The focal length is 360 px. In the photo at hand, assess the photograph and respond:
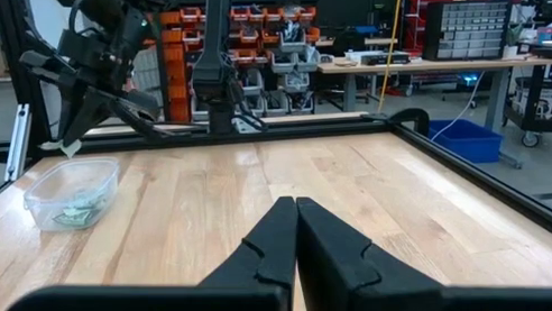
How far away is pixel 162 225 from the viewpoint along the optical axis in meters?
0.445

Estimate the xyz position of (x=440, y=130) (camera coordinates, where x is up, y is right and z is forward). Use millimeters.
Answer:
(175, 1153, 2616)

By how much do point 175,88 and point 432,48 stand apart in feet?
5.560

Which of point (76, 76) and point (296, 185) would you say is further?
point (296, 185)

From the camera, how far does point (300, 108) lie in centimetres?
231.5

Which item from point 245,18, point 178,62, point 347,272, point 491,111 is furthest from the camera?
point 491,111

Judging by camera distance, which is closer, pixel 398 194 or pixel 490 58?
pixel 398 194

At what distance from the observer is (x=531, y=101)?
2.918m

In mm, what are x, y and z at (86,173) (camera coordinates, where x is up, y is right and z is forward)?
(-30, -316, 588)

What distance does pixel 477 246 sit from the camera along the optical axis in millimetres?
405

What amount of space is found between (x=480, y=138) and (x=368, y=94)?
2.644 ft

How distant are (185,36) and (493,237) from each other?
6.858 feet

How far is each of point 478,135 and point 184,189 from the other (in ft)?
8.624

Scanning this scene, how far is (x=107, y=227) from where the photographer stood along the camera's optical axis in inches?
17.31

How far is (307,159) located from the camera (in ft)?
2.110

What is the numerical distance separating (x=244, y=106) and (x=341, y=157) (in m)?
0.237

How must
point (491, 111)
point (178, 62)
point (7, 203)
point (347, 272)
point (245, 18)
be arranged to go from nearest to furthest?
1. point (347, 272)
2. point (7, 203)
3. point (245, 18)
4. point (178, 62)
5. point (491, 111)

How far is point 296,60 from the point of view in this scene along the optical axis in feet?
7.256

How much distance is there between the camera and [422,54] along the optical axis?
250.2 cm

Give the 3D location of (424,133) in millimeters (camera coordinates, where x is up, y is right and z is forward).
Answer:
(47, 310, 776)

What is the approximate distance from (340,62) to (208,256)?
2184 millimetres

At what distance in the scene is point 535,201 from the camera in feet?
1.556

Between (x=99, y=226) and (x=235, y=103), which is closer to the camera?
(x=99, y=226)
